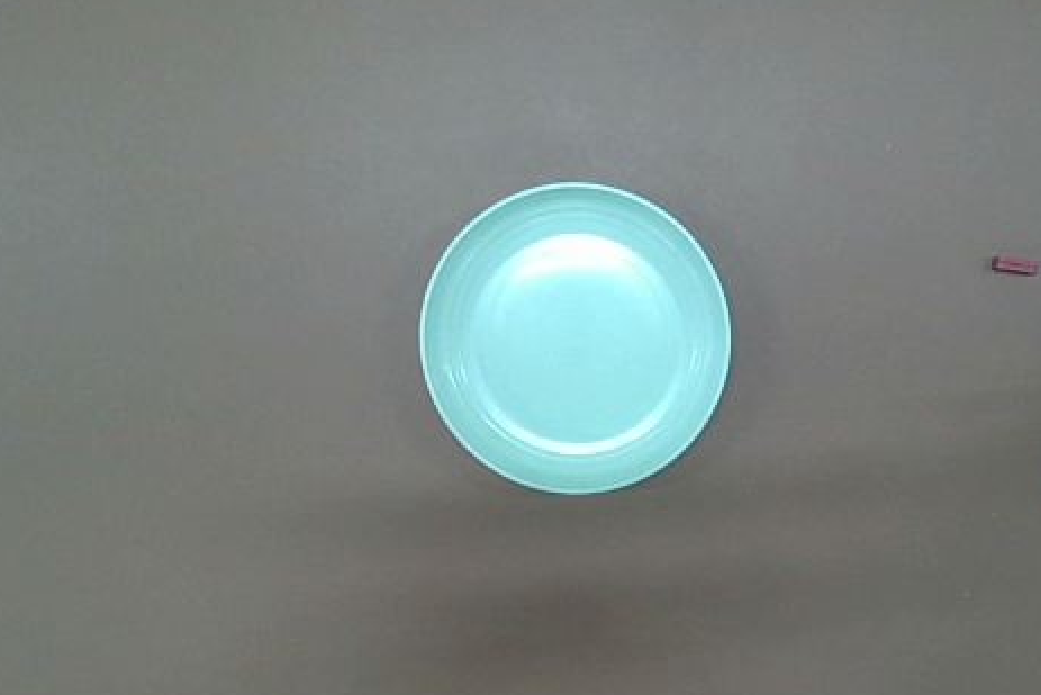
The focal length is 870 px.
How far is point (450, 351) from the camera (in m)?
0.56
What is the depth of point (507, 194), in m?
0.56
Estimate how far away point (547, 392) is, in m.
0.58
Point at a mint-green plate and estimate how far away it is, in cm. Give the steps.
Position in the image: (574, 316)
Edges: (465, 228), (685, 448)
Apparent size = √((685 − 465)² + (448 − 228)²) = 311 px
True size ≈ 19.8 cm
Depth = focal length × true size ÷ apparent size = 870 × 19.8 ÷ 311 = 55.4 cm
